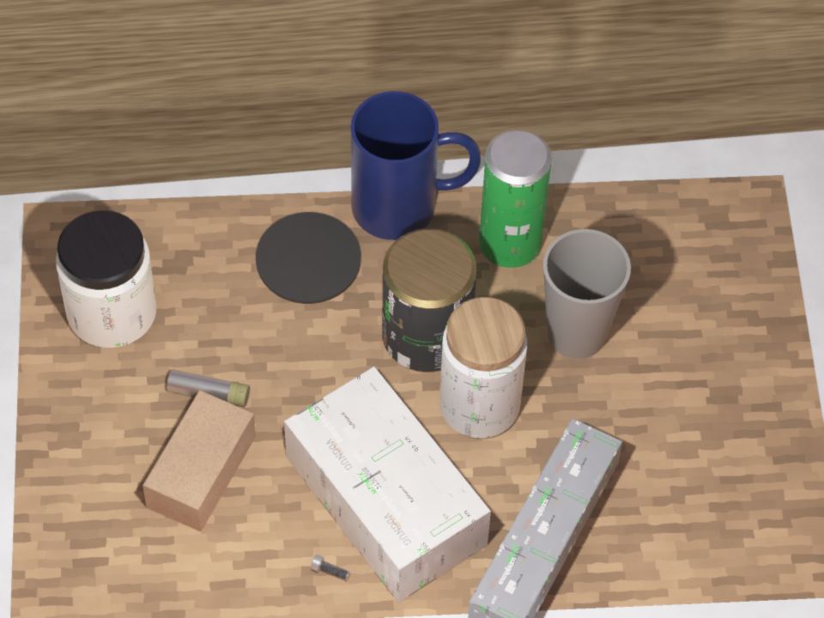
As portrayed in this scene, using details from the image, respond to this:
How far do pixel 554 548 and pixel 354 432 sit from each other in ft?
0.59

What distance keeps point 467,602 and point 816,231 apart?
458mm

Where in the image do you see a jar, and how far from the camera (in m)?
(482,367), 1.845 m

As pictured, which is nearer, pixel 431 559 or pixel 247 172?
pixel 431 559

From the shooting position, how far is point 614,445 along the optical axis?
1.90m

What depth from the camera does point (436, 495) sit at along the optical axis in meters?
1.85

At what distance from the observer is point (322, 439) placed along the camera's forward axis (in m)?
1.87

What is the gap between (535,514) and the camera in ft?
6.12

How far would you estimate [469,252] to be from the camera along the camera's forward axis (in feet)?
6.25

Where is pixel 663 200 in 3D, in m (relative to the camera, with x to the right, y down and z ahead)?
(0.215, -0.093, 2.066)

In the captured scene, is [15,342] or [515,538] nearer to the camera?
[515,538]

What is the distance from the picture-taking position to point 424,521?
1836 millimetres

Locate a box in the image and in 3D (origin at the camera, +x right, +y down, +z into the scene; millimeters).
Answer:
(199, 460), at (-166, 118, 1884)

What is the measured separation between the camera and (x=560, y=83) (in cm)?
290.6

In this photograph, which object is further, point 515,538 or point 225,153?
point 225,153

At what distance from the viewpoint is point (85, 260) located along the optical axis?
6.238 ft

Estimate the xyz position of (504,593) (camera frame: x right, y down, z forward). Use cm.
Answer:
(7.0, 21.6, 183.2)

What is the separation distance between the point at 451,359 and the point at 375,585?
0.19m

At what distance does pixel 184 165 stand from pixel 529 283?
906 millimetres
